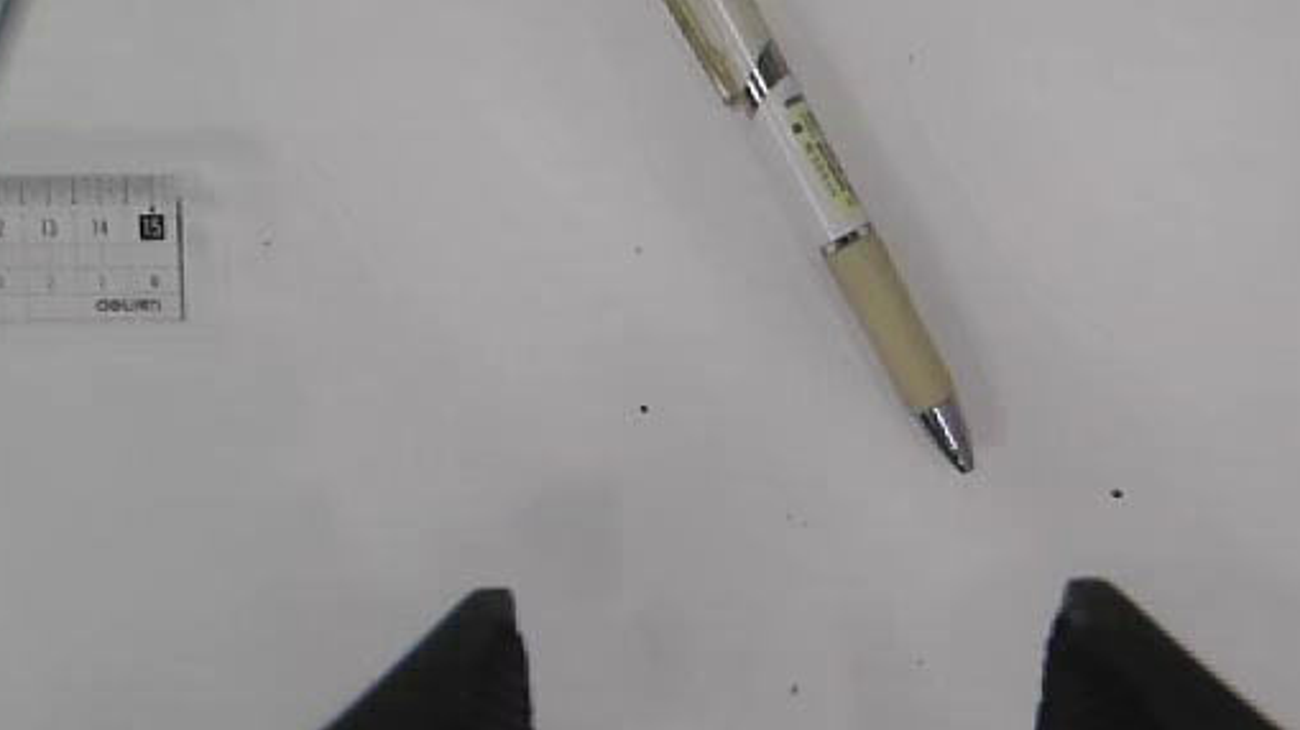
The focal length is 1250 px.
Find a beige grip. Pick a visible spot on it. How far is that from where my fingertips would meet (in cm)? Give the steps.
Where the fingertips would meet: pixel (781, 621), depth: about 12.1 cm
Beige grip: pixel (864, 266), depth: about 25.1 cm
Ahead = object depth - fingertip depth = 25.1 - 12.1 = 13.0 cm
Right of the fingertips: about 1.5 cm
Down from the fingertips: about -4.4 cm
Straight-line distance = sqrt(ahead^2 + right^2 + down^2) = sqrt(13.0^2 + 1.5^2 + (-4.4)^2) = 13.8 cm
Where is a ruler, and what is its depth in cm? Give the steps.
Position in the image: (62, 246)
Edge pixels: (77, 177), (77, 320)
Span in pixels = 320 - 177 = 143 px
Real span: about 2.9 cm
Distance from the camera = focal length * real span / span in pixels = 1250 * 2.9 / 143 = 25.3 cm
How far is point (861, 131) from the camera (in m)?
0.26
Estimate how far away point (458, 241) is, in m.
0.26
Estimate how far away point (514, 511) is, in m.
0.27
